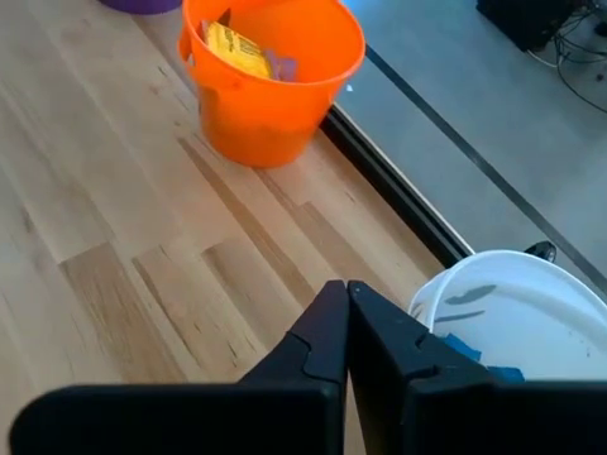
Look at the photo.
**Which sits in front relative to the camera, the white bucket near 531,315 or point 396,272? Tell me briefly.**
The white bucket near 531,315 is in front.

**Which sits in front relative to the camera, point 498,357 or point 506,77? Tell me briefly.**
Point 498,357 is in front.

**Which sits in front relative to the camera, point 491,286 or point 519,66? Tell me briefly.**
Point 491,286 is in front.

**Which sits in front relative to the camera, point 151,236 or point 562,72? Tell me briefly.**
Point 151,236 is in front.

**How far do you reckon point 562,72 is from the white bucket near 531,315, in cm? Tell me briefly.**
Around 268.0 cm, point to point.

**dist point 506,77 to point 396,272, in cm? Tell me briefly.**
It comes to 227.4 cm.

